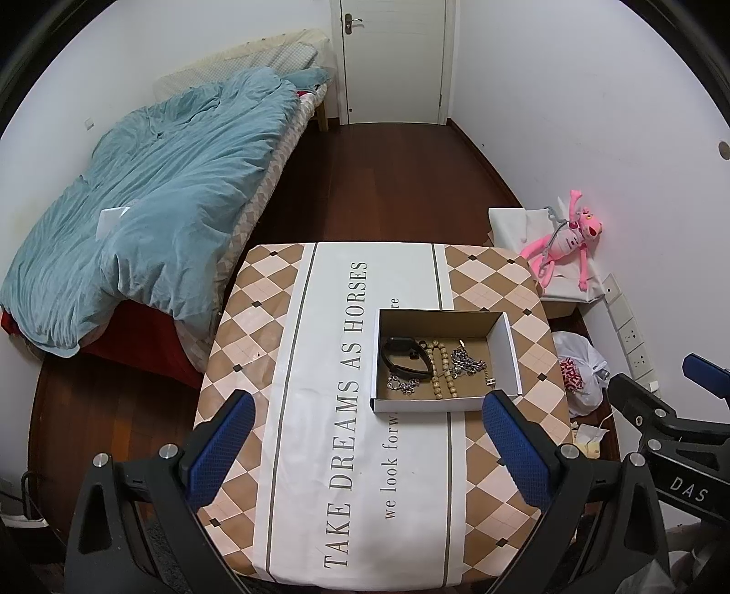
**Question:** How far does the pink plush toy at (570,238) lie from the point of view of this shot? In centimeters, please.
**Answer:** 74.6 centimeters

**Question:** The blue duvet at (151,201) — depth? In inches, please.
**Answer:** 15.8 inches

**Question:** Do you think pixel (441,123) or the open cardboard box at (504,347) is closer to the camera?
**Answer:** The open cardboard box at (504,347)

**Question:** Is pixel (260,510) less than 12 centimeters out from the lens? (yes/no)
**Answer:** No

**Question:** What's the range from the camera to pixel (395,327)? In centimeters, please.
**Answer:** 39.5 centimeters

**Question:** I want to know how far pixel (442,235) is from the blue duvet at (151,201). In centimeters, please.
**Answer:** 112.9 centimeters

